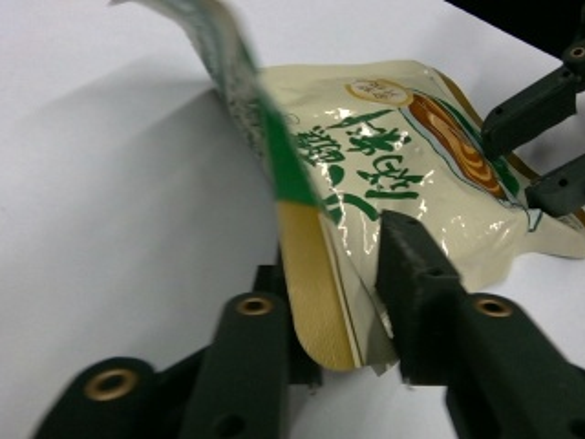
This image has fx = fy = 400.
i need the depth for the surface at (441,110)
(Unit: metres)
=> That's 0.168 m.
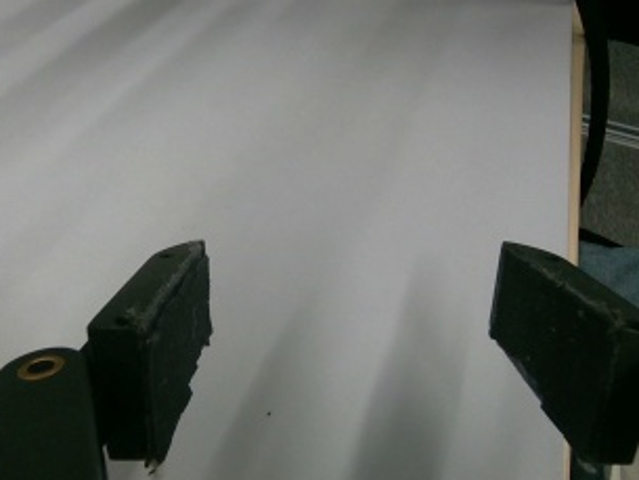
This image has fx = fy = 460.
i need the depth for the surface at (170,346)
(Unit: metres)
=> That's 0.073 m.
